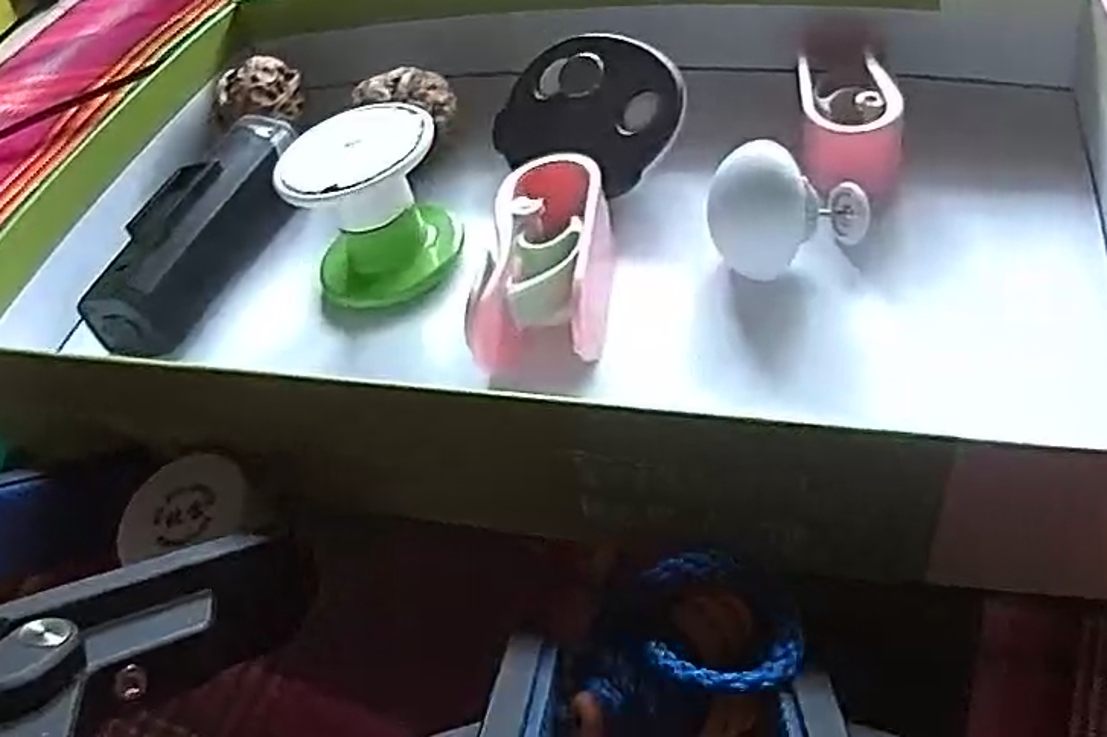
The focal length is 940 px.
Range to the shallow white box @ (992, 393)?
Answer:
The depth is 15.4 cm.
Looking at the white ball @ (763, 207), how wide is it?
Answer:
2.1 cm, roughly.
